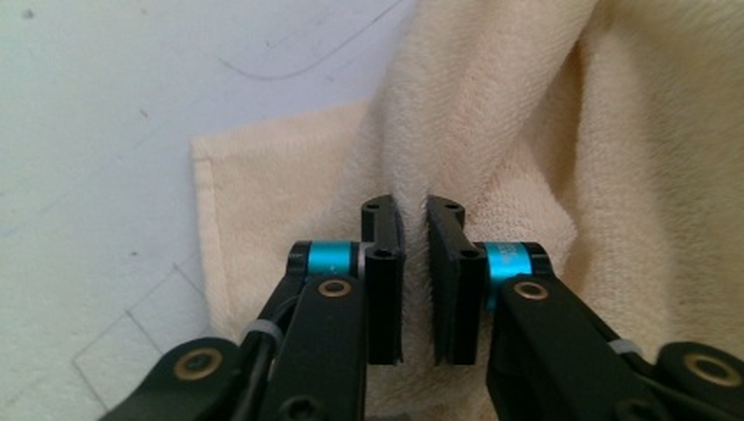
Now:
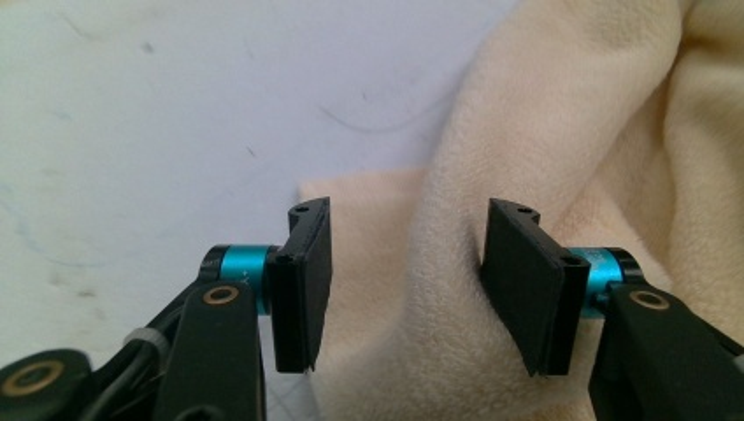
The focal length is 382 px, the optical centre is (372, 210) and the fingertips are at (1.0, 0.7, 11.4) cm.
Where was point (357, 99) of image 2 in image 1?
[259, 47]
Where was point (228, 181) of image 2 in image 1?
[119, 146]
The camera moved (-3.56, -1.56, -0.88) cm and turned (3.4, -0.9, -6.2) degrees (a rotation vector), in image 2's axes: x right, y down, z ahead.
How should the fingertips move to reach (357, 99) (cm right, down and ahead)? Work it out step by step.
Match in image 1: (259, 47)
Lens distortion: small
Corrected for the turn = (259, 47) rotated by (-3.4, 0.9, 6.2) degrees = (285, 63)
Shift in x = 285 − 357 = -72 px
Pixels from centre = 285 − 372 = -87 px
Depth = (focal length × move right − pixels from centre × move ahead) / shift = (382 × (-3.56) − (-87) × (-0.88)) / (-72) = (-1359.92 − 76.56) / (-72) = -1436.48 / (-72) = 20.0 cm
Right of the camera = (x − centre x) × depth / focal length = (357 − 372) × 20.0 / 382 = -0.8 cm
Down from the camera = (y − centre y) × depth / focal length = (99 − 210) × 20.0 / 382 = -5.8 cm
Offset = (right, down, depth) − fingertips = (-0.8, -5.8, 20.0) − (1.0, 0.7, 11.4) = (-1.8, -6.5, 8.6) cm
Would closing now pinch that exact spot? no
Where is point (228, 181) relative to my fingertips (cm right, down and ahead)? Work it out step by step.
Match in image 1: (119, 146)
Lens distortion: small
Corrected for the turn = (119, 146) rotated by (-3.4, 0.9, 6.2) degrees = (137, 144)
Shift in x = 137 − 228 = -91 px
Pixels from centre = 137 − 372 = -235 px
Depth = (focal length × move right − pixels from centre × move ahead) / shift = (382 × (-3.56) − (-235) × (-0.88)) / (-91) = (-1359.92 − 206.8) / (-91) = -1566.72 / (-91) = 17.2 cm
Right of the camera = (x − centre x) × depth / focal length = (228 − 372) × 17.2 / 382 = -6.5 cm
Down from the camera = (y − centre y) × depth / focal length = (181 − 210) × 17.2 / 382 = -1.3 cm
Offset = (right, down, depth) − fingertips = (-6.5, -1.3, 17.2) − (1.0, 0.7, 11.4) = (-7.5, -2.0, 5.8) cm
Would closing now pinch that exact spot? no
